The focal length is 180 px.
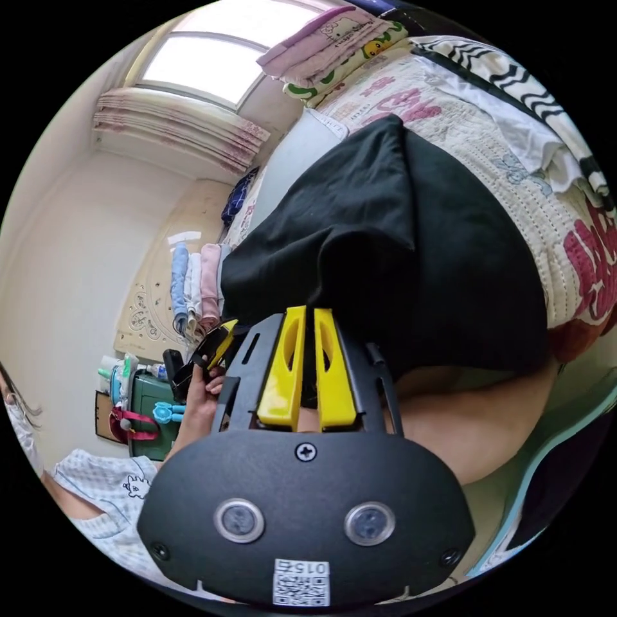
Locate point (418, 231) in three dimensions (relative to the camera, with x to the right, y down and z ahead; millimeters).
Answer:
(114, -82, 149)

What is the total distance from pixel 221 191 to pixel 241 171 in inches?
15.64

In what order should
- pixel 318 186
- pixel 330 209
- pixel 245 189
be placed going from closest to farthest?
pixel 330 209 < pixel 318 186 < pixel 245 189

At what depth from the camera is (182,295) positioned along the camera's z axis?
637 mm

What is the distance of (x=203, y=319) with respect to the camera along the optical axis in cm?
68.4

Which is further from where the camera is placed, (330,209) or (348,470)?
(330,209)

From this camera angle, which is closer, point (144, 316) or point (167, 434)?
point (167, 434)

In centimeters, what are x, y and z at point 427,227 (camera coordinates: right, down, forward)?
(12.2, -8.6, 14.4)

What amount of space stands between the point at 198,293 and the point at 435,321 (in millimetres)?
796

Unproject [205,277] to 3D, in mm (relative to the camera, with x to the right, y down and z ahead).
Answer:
(-447, -163, 744)

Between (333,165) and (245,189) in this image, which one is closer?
(333,165)

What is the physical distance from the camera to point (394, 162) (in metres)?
0.169

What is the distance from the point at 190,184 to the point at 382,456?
9.760 ft

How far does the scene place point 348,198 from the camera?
23.3 centimetres

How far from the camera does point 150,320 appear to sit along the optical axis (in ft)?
4.036

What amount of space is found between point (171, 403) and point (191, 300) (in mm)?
829

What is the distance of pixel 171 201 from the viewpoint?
163.4 centimetres

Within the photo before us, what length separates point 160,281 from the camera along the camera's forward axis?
1.371 metres

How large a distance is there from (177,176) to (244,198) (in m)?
1.391

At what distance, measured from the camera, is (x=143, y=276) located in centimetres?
129.6

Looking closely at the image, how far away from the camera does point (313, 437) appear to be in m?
0.049

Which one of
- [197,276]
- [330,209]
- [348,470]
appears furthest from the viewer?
[197,276]

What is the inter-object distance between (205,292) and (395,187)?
76.6cm
